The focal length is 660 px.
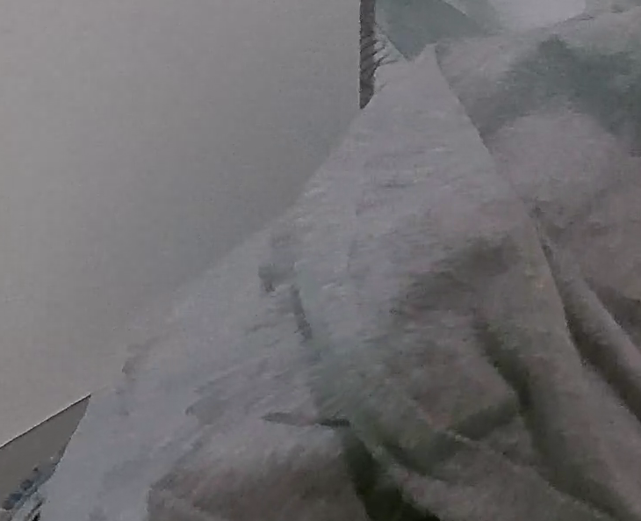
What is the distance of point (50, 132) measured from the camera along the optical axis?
1.107ft

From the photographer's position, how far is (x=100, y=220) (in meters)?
0.371

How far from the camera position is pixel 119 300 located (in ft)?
1.284

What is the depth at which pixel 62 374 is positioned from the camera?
0.374 metres

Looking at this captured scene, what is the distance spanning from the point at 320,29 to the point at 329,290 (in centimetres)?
31.4

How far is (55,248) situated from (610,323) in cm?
31.5

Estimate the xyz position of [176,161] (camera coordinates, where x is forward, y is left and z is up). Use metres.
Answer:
(0.395, 0.091, 0.063)

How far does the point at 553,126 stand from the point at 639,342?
0.292ft

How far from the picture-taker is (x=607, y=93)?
7.99 inches

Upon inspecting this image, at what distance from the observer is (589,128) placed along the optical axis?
0.197 meters

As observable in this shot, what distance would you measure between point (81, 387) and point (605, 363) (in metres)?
0.338

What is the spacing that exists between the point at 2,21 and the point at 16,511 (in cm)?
26.0

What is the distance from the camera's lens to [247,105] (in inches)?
16.38

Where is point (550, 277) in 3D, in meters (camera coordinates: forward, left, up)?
(0.140, -0.052, -0.003)

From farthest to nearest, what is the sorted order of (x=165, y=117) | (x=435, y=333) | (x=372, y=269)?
(x=165, y=117)
(x=372, y=269)
(x=435, y=333)

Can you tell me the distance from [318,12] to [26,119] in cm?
20.8

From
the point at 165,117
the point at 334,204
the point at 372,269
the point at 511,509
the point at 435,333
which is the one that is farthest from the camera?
the point at 165,117

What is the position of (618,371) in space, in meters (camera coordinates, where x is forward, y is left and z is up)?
(0.124, -0.063, -0.022)

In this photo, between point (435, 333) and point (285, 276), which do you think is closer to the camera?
point (435, 333)

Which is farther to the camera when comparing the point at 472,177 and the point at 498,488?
the point at 472,177

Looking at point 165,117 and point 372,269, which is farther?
point 165,117

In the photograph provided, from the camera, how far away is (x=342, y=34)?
445 millimetres

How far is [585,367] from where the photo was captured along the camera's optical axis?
0.414 feet
